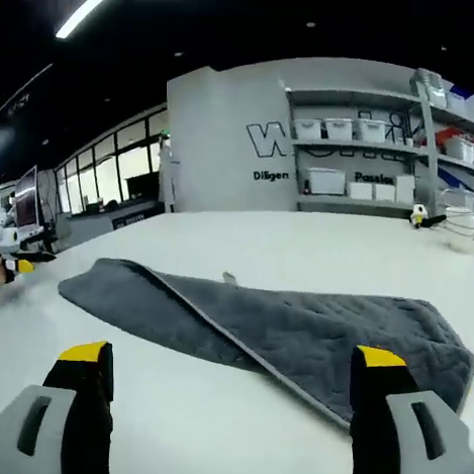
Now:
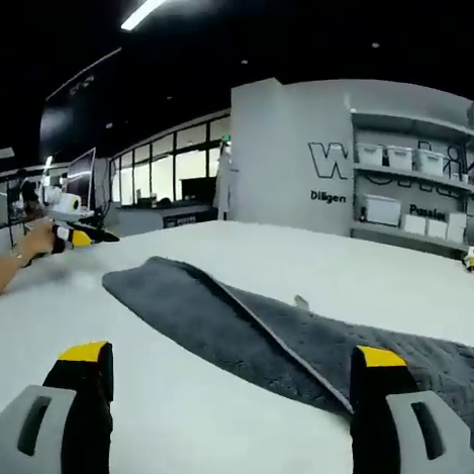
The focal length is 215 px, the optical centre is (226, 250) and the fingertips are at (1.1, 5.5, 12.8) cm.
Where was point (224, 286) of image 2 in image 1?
[160, 275]
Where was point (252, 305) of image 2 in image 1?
[182, 288]
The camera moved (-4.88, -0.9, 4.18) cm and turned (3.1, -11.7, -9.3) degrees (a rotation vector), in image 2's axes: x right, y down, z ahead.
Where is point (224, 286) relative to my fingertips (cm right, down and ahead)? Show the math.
Match in image 1: (160, 275)
Lens distortion: too large to triangulate
Depth by eye: about 38.5 cm
Right of the camera = (x - centre x) * depth / focal length = (224 - 226) * 38.5 / 215 = -0.4 cm
Down from the camera = (y - centre y) * depth / focal length = (286 - 250) * 38.5 / 215 = 6.4 cm
From the fingertips = (right, down, depth) - fingertips = (-0.4, 6.4, 38.5) - (1.1, 5.5, 12.8) = (-1.5, 0.9, 25.7) cm
If I closed now, would that point be between the fingertips? no
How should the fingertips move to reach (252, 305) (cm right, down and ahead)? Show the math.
Match in image 1: (182, 288)
Lens distortion: small
Corrected for the turn = (182, 288) rotated by (-3.1, 11.7, 9.3) degrees = (220, 295)
Shift in x = 220 - 252 = -32 px
Pixels from centre = 220 - 226 = -6 px
Depth = (focal length * move right - pixels from centre * move ahead) / shift = (215 * (-4.88) - (-6) * 4.18) / (-32) = (-1049.2 - (-25.08)) / (-32) = -1024.12 / (-32) = 32.0 cm
Right of the camera: about 3.9 cm
Down from the camera: about 8.4 cm
From the fingertips = (right, down, depth) - fingertips = (3.9, 8.4, 32.0) - (1.1, 5.5, 12.8) = (2.8, 2.9, 19.2) cm
If I closed now, would that point be between the fingertips? no
